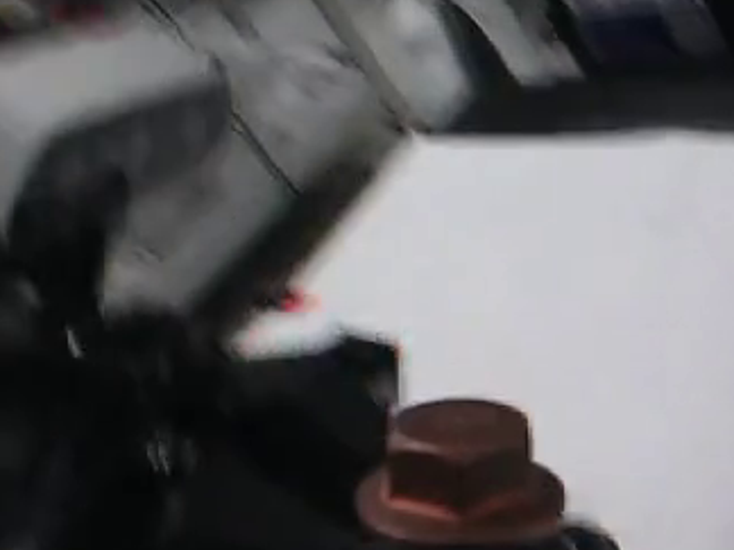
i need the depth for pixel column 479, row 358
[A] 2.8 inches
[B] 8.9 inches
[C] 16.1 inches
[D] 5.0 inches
C
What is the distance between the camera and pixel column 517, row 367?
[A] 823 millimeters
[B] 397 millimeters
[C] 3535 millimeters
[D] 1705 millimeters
B
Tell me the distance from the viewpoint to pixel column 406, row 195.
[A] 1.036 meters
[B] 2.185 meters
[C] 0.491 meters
C
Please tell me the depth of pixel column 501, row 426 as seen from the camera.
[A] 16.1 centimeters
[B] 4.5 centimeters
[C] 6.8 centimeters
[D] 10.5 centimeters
D
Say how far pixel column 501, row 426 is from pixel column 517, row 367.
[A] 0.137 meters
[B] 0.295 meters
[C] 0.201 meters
B
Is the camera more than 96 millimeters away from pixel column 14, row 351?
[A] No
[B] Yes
B
